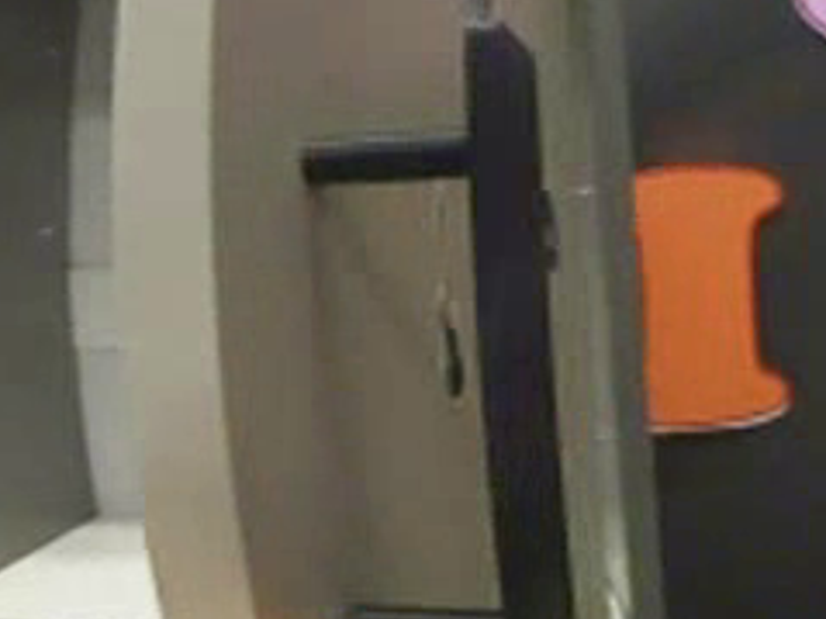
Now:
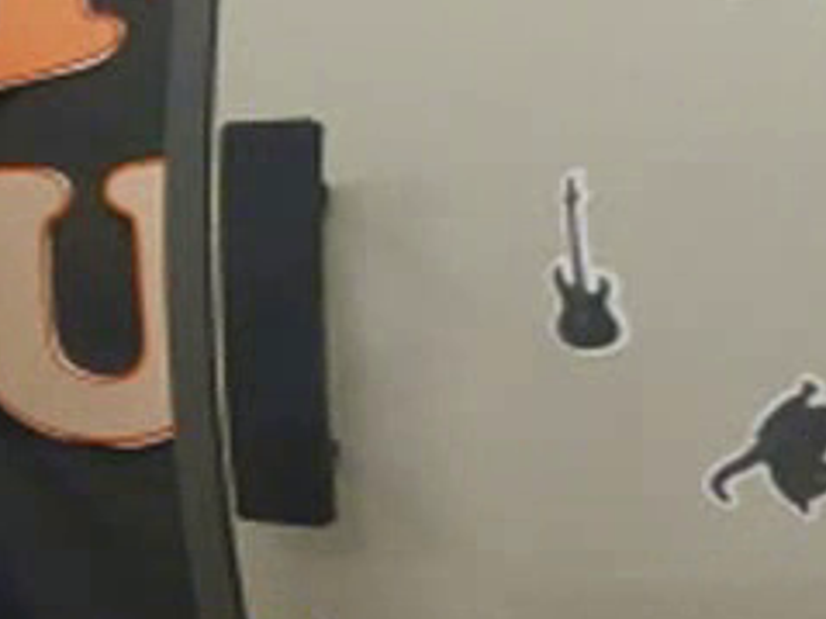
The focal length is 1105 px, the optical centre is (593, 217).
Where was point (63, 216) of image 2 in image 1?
out of view
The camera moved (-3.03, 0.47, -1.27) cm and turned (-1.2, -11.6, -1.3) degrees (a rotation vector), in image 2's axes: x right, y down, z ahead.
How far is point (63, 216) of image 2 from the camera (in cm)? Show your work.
Same point in image 1: out of view, so can't triangulate
Depth by eye ~ 62.3 cm
